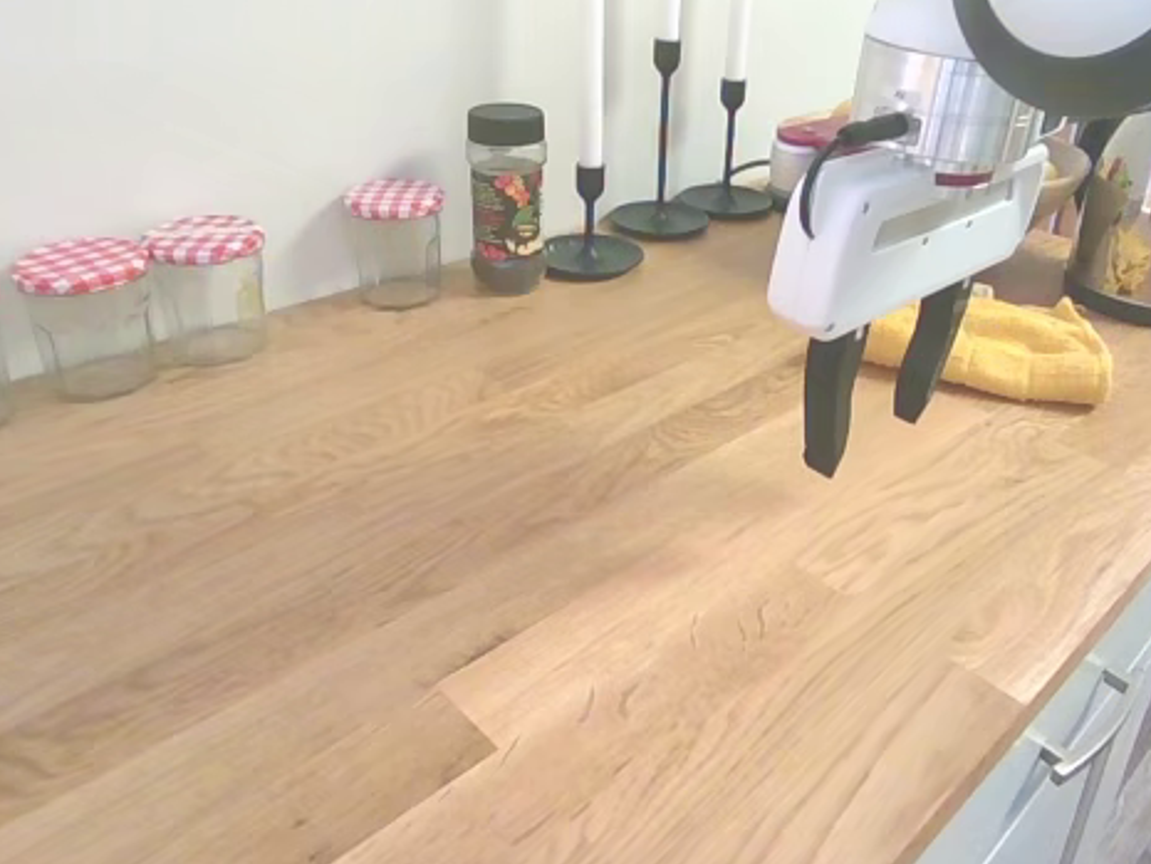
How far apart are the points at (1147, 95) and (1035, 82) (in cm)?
3.5
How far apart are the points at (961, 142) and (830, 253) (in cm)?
8.2
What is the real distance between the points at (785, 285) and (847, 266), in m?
0.030
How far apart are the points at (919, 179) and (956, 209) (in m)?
0.056
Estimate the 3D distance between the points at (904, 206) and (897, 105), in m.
0.047
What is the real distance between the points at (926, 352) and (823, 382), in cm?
9.7
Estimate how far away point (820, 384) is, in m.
0.497
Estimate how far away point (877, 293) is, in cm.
45.8
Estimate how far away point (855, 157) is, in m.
0.428
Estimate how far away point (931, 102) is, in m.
0.432
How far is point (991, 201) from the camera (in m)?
0.517
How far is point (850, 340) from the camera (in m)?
0.471
